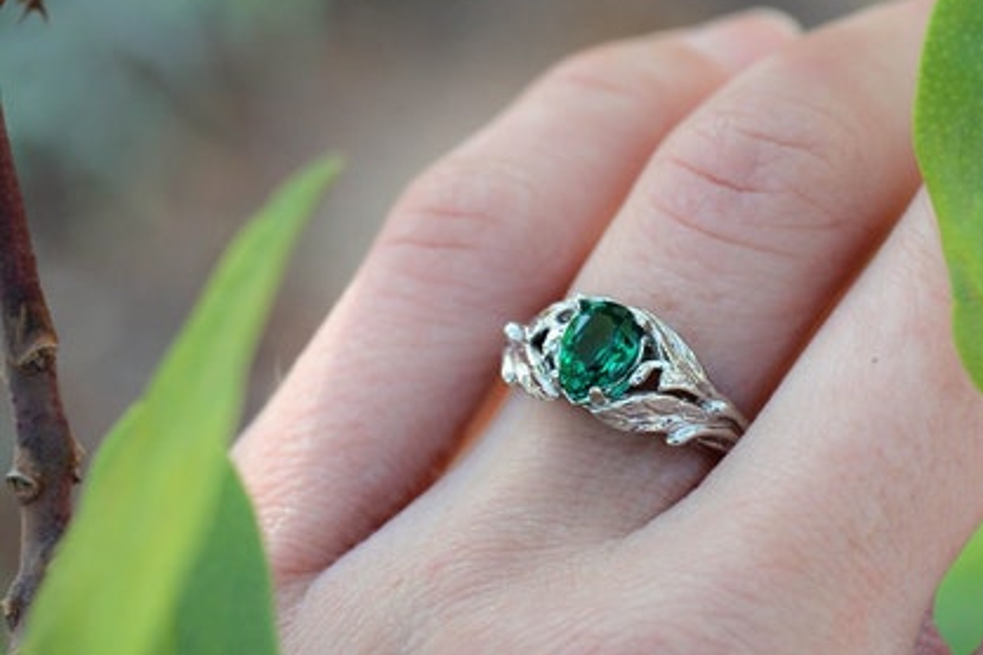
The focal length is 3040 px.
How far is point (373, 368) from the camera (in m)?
0.287
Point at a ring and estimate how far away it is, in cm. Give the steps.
Position in the image: (621, 371)
Edge pixels: (505, 326), (746, 425)
Apparent size = sqrt((746 - 505)**2 + (425 - 326)**2) = 261 px
True size ~ 2.2 cm
Depth = focal length * true size / apparent size = 3040 * 2.2 / 261 = 25.6 cm
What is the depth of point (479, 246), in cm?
29.0
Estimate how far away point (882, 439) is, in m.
0.252
